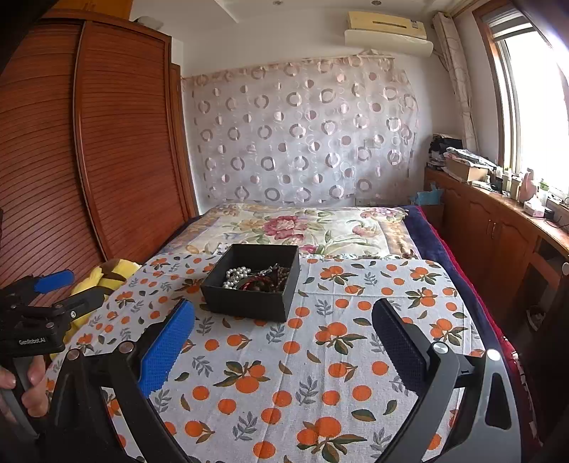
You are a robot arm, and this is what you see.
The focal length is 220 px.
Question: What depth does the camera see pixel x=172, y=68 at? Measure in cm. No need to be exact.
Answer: The depth is 99 centimeters.

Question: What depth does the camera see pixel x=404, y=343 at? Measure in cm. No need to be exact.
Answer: The depth is 7 centimeters.

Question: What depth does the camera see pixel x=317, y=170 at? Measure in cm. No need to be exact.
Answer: The depth is 206 centimeters.

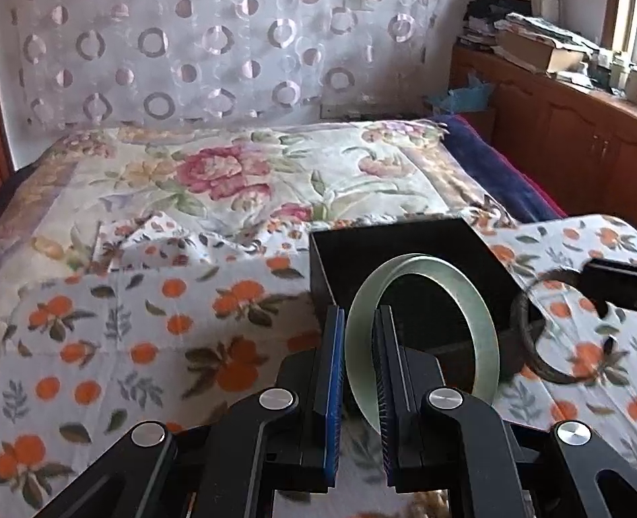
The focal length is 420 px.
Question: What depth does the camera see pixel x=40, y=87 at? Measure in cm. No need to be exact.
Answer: The depth is 161 centimeters.

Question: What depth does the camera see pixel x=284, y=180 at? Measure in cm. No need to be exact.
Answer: The depth is 107 centimeters.

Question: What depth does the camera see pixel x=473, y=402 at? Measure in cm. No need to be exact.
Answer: The depth is 8 centimeters.

